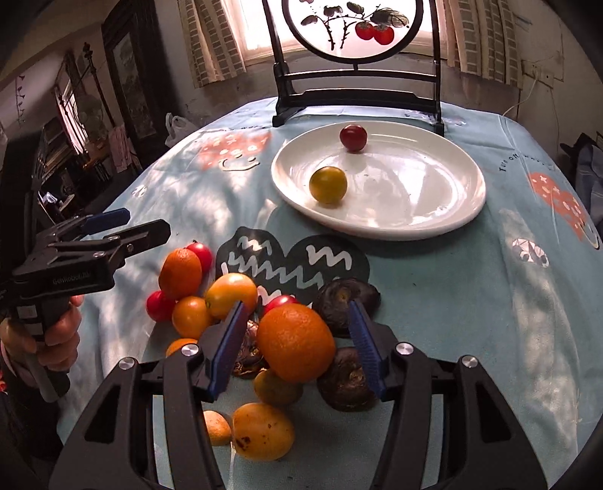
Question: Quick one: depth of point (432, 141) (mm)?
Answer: 274mm.

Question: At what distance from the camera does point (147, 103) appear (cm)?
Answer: 109.4cm.

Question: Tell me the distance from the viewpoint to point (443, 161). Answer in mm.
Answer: 259mm.

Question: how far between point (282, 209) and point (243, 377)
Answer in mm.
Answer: 174mm.

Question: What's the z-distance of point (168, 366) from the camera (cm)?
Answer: 6.2cm.

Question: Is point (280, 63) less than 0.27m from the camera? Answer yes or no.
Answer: No.

